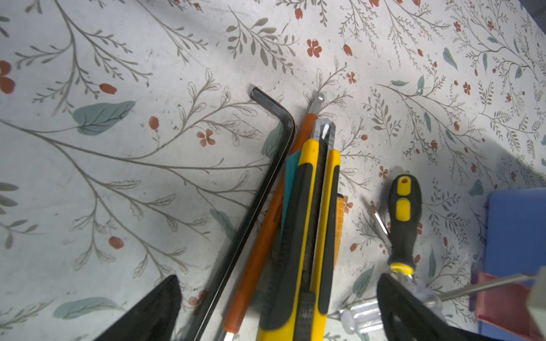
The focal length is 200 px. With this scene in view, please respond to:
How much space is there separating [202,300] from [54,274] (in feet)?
0.263

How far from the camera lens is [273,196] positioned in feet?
0.509

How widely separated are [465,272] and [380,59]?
9.77 inches

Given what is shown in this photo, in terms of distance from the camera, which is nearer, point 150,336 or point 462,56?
point 150,336

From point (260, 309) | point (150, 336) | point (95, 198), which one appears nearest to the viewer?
point (150, 336)

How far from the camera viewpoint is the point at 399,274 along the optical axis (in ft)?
0.493

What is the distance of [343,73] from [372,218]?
0.436 feet

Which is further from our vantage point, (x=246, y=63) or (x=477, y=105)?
(x=477, y=105)

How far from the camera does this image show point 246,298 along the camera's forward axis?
13.7cm

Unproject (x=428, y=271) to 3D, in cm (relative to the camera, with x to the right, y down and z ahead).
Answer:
(16.5, 9.9, 20.6)

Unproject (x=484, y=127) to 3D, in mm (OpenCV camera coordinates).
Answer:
(291, -55, 268)

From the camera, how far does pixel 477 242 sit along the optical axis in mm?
238

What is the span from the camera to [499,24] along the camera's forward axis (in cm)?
30.8

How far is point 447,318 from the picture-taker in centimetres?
20.9

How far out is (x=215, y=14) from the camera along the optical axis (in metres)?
0.155

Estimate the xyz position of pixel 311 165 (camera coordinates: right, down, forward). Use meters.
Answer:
(0.026, -0.003, 0.134)

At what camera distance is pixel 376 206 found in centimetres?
19.0

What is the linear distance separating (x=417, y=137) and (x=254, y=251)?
21.0 cm

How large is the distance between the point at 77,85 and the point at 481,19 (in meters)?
0.488

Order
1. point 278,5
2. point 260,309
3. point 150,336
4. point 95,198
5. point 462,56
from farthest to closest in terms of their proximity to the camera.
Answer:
point 462,56
point 278,5
point 260,309
point 95,198
point 150,336

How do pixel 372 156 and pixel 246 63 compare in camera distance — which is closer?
pixel 246 63

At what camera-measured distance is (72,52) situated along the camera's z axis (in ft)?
0.405

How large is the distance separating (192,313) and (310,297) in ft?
0.257
